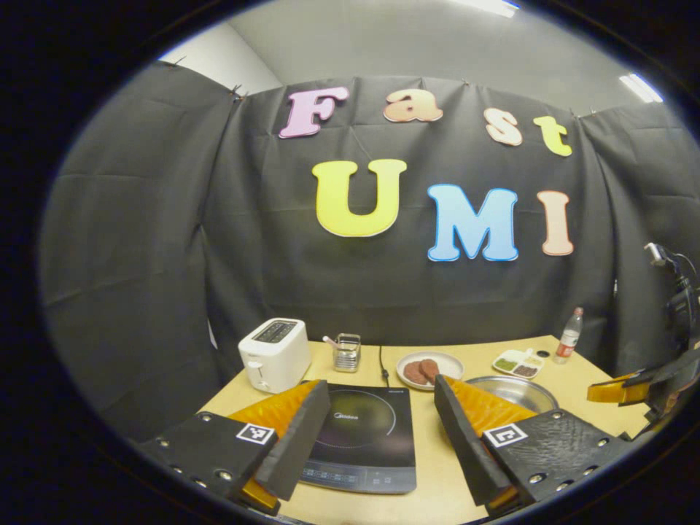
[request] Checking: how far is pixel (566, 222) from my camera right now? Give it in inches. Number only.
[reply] 25.8
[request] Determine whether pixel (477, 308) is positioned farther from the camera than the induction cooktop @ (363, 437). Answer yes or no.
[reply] Yes.
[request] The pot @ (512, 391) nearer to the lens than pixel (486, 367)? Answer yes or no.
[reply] Yes.
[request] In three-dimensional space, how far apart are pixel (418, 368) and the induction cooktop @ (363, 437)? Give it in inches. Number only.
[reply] 14.0
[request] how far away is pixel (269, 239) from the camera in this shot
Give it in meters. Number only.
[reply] 0.837
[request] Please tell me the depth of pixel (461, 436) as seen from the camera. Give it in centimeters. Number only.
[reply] 6.7
